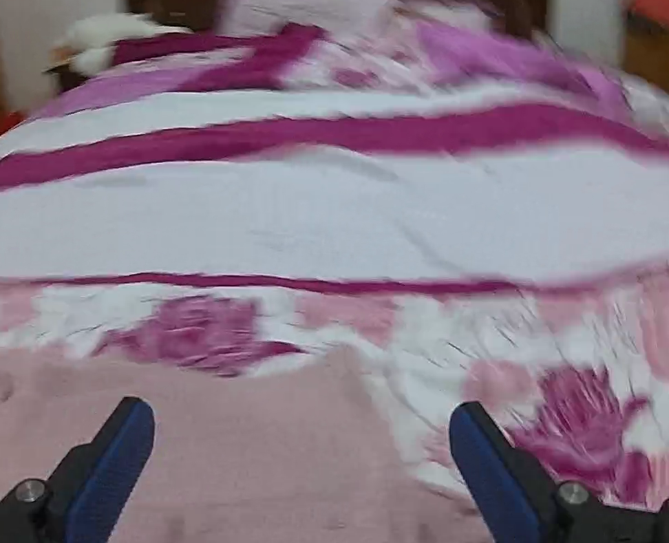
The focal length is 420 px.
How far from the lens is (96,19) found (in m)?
1.451

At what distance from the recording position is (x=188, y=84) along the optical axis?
766mm

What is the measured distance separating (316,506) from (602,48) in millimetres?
2430

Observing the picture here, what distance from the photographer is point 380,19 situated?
135.2 cm

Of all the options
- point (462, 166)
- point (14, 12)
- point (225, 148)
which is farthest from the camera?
point (14, 12)

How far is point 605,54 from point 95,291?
95.95 inches

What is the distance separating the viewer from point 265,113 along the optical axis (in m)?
0.574

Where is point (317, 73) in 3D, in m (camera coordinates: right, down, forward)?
(-0.025, -0.357, 0.706)

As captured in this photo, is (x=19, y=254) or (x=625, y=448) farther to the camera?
(x=19, y=254)

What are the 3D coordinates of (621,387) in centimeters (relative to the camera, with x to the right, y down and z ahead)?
(15.6, 6.0, 18.3)

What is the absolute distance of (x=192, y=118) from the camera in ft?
1.943

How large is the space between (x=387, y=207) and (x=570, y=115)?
333 millimetres

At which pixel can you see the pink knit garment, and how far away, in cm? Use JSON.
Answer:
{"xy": [206, 508], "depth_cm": 14.3}

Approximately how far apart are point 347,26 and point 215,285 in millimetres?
1461

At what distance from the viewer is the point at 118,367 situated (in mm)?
204

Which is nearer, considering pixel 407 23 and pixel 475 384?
pixel 475 384

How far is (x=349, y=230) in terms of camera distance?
12.34 inches

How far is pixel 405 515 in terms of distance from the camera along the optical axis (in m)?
0.143
